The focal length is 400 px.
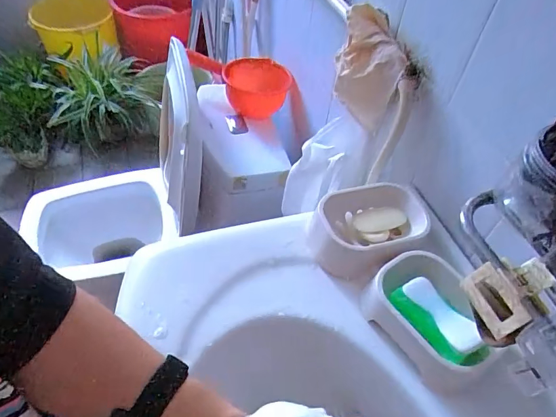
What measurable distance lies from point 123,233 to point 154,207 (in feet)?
0.42

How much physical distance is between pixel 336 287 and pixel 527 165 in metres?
0.27

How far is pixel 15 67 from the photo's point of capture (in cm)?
172.6

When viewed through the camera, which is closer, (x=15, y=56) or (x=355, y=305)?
(x=355, y=305)

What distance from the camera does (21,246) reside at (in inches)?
11.09

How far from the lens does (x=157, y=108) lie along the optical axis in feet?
5.74

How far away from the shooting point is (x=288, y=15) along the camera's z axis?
1.18 meters

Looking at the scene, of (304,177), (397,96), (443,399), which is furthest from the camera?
(304,177)

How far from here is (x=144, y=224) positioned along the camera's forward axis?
3.920 ft

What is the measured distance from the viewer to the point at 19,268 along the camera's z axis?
0.28 metres

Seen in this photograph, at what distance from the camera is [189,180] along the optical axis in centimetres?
103.9

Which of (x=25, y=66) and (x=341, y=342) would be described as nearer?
(x=341, y=342)

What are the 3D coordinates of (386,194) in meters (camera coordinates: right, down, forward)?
(0.152, -0.019, 0.576)

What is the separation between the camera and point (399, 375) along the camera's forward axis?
48.1cm

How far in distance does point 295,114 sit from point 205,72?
0.30 metres

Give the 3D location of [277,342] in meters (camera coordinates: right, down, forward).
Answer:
(-0.001, 0.173, 0.519)

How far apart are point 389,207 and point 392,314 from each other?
17.3 cm

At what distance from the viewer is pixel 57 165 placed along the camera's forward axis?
70.25 inches

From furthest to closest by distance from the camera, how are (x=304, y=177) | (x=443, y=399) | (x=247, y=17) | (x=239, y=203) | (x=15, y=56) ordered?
(x=15, y=56), (x=247, y=17), (x=239, y=203), (x=304, y=177), (x=443, y=399)

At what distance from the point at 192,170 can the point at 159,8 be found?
1322 millimetres

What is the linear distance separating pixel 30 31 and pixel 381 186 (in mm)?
1892

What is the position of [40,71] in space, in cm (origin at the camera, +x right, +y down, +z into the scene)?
(-101.8, -58.5, 172.3)
